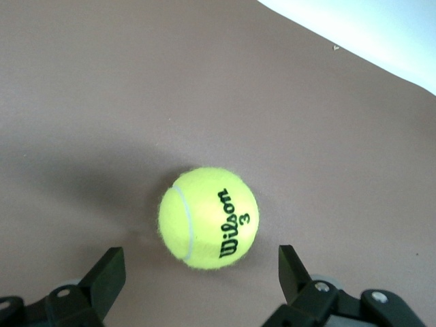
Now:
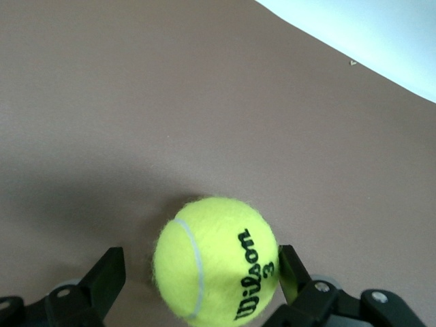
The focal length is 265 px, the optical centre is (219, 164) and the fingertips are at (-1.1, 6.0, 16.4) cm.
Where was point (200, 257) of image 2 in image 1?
[189, 211]
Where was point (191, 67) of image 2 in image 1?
[188, 58]
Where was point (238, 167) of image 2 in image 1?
[230, 144]
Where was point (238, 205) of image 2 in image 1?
[221, 171]
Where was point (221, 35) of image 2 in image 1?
[214, 27]
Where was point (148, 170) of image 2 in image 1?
[154, 148]
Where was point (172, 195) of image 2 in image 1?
[174, 168]
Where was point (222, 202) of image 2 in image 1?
[207, 170]
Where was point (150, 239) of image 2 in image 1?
[156, 203]
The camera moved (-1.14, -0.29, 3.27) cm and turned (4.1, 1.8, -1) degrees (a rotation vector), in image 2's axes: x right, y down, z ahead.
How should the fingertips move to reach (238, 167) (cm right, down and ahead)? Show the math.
In image 1: (230, 144)
Lens distortion: small
With the camera's turn undone = (230, 144) rotated by (-4.1, -1.8, 1) degrees = (222, 163)
Shift in x = 222 − 238 = -16 px
Pixels from centre = 222 − 219 = 3 px
Depth = (focal length × move right − pixels from centre × move ahead) / shift = (265 × (-1.14) − 3 × 3.27) / (-16) = (-302.1 − 9.81) / (-16) = -311.91 / (-16) = 19.5 cm
Right of the camera = (x − centre x) × depth / focal length = (238 − 219) × 19.5 / 265 = 1.4 cm
Down from the camera = (y − centre y) × depth / focal length = (167 − 164) × 19.5 / 265 = 0.2 cm
Offset = (right, down, depth) − fingertips = (1.4, 0.2, 19.5) − (-1.1, 6.0, 16.4) = (2.5, -5.8, 3.1) cm
If I closed now, would that point be between the fingertips? no
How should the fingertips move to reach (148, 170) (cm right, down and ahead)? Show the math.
In image 1: (154, 148)
Lens distortion: small
With the camera's turn undone = (154, 148) rotated by (-4.1, -1.8, 1) degrees = (145, 166)
Shift in y = 166 − 170 = -4 px, too small to triangulate
Estimated depth ≈ 17.6 cm
Right of the camera = (x − centre x) × depth / focal length = (148 − 219) × 17.6 / 265 = -4.7 cm
Down from the camera = (y − centre y) × depth / focal length = (170 − 164) × 17.6 / 265 = 0.4 cm
Offset = (right, down, depth) − fingertips = (-4.7, 0.4, 17.6) − (-1.1, 6.0, 16.4) = (-3.6, -5.6, 1.2) cm
If I closed now, would that point be between the fingertips? no
